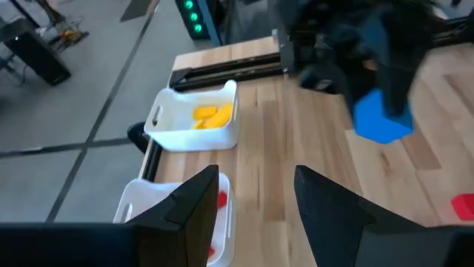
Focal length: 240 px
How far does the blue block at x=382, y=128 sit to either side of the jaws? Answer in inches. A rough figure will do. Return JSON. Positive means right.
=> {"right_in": 4}
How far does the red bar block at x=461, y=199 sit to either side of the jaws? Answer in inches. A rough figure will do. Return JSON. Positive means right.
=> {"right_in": 12}
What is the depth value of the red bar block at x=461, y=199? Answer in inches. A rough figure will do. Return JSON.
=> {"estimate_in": 13}
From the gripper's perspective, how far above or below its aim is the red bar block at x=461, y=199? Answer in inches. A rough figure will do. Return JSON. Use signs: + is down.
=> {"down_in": 6}
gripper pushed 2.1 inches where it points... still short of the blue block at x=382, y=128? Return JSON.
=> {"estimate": true}
